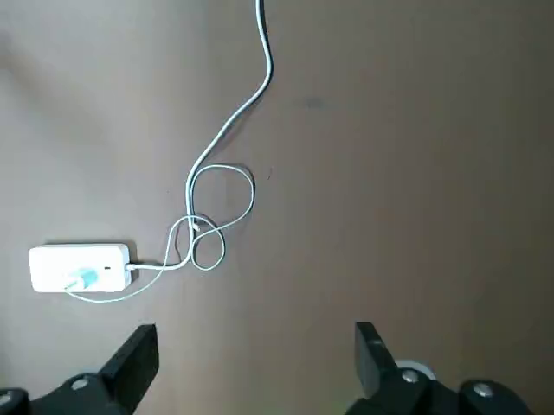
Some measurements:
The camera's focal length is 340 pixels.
Question: From where this photo was taken, how far away is the spot at (50, 60)?
Answer: 605mm

Question: I want to know how far the light-blue cube-shaped phone charger @ (85, 278) is from the camera.
Answer: 618mm

Question: Seen from the camera, which is farther off, the spot at (57, 303) or the spot at (464, 62)?
Answer: the spot at (57, 303)

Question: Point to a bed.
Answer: no bed in view

